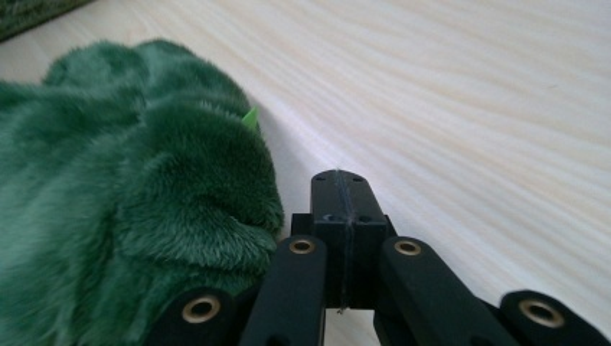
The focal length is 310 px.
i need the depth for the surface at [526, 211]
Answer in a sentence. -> The camera is separated from the surface at [526, 211] by 13.8 centimetres.
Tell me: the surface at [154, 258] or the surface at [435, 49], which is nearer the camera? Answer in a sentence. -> Between the surface at [154, 258] and the surface at [435, 49], the one closer to the camera is the surface at [154, 258].
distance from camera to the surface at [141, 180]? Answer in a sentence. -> From the lens, the surface at [141, 180] is about 10.4 centimetres away.
